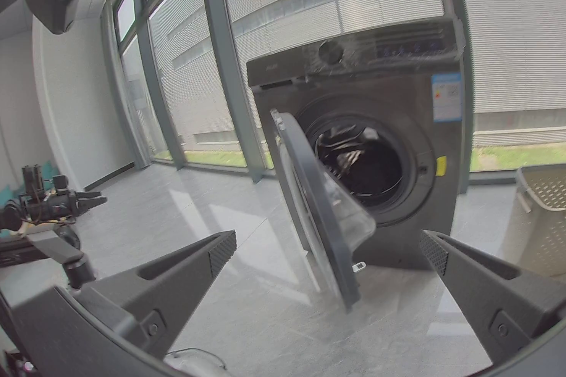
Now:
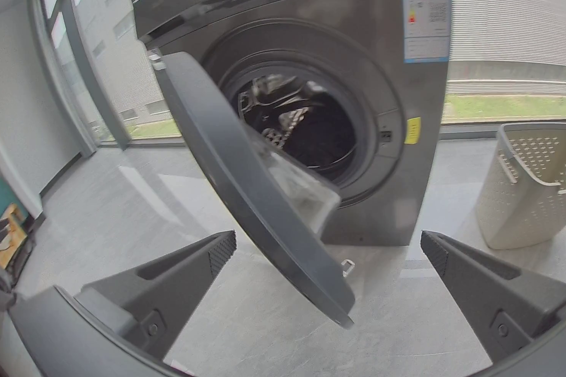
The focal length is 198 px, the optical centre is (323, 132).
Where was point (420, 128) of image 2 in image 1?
[446, 164]
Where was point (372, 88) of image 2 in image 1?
[413, 137]
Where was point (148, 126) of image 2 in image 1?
[208, 154]
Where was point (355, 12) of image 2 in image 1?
[403, 91]
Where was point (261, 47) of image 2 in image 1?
[343, 108]
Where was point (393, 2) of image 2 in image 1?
[426, 85]
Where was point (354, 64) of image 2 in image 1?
[402, 122]
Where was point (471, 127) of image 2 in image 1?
[504, 172]
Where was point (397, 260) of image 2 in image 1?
[430, 283]
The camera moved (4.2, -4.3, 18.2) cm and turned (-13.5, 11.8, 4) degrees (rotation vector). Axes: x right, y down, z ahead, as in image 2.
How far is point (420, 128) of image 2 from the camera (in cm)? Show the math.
In image 1: (446, 164)
Lens distortion: too large to triangulate
Estimated depth ≈ 32.2 cm
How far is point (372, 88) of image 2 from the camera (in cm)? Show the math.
In image 1: (413, 137)
Lens distortion: small
With the camera's turn undone = (413, 137) rotated by (13.5, -11.8, -4) degrees = (367, 86)
Parallax in x = 367 - 372 = -5 px, too small to triangulate
Estimated depth ≈ 30.5 cm
